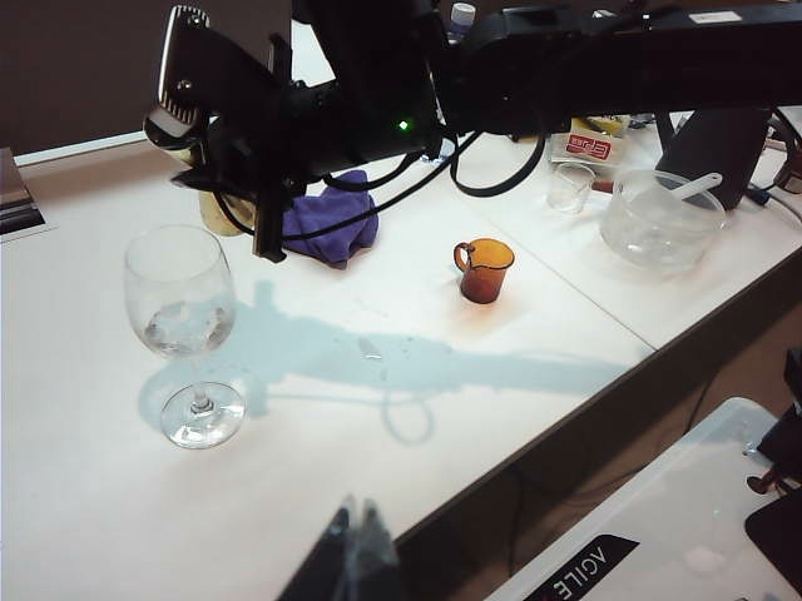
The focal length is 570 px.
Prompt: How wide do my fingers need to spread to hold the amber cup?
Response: 2.3 in

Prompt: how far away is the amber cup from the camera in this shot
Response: 27.2 in

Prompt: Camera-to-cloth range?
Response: 29.4 in

